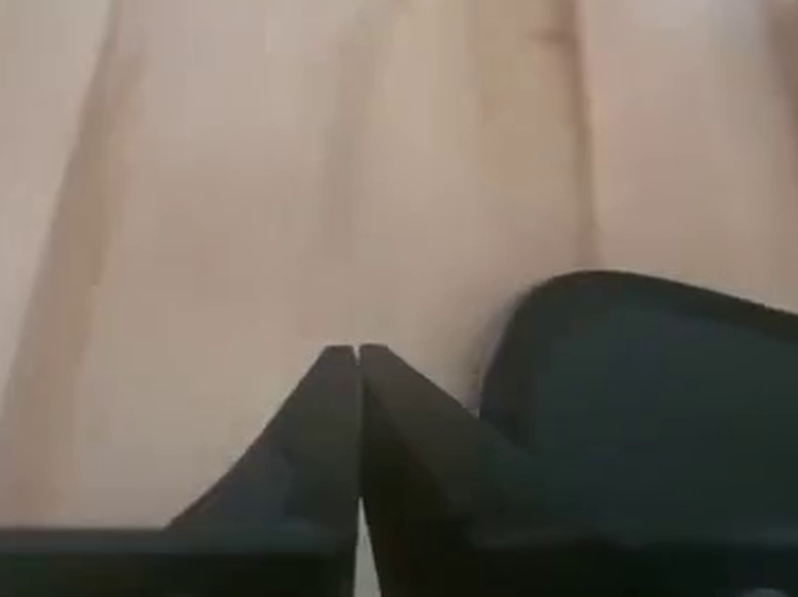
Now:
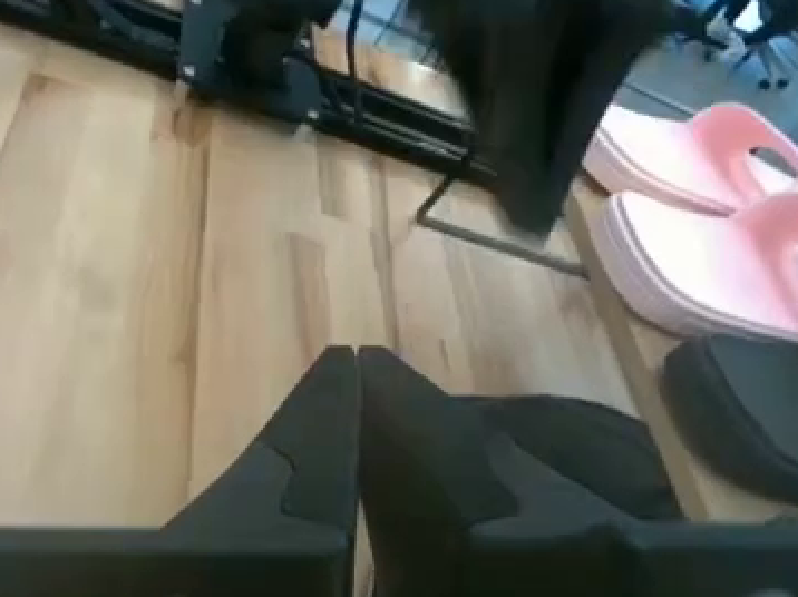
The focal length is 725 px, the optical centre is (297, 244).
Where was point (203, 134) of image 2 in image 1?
out of view
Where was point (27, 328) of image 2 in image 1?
out of view
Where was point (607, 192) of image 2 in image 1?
out of view
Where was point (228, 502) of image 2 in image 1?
on the gripper
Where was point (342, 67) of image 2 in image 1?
out of view
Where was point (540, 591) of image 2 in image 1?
on the gripper
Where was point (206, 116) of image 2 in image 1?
out of view
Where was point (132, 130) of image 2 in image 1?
out of view
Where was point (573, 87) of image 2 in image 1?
moved
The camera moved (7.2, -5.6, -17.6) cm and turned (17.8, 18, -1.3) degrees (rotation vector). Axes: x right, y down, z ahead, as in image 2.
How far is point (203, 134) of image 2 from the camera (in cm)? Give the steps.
Match in image 1: out of view, so can't triangulate
Depth by eye: about 55.5 cm
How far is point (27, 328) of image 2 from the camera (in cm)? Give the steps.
Match in image 1: out of view, so can't triangulate
Depth by eye: about 38.5 cm
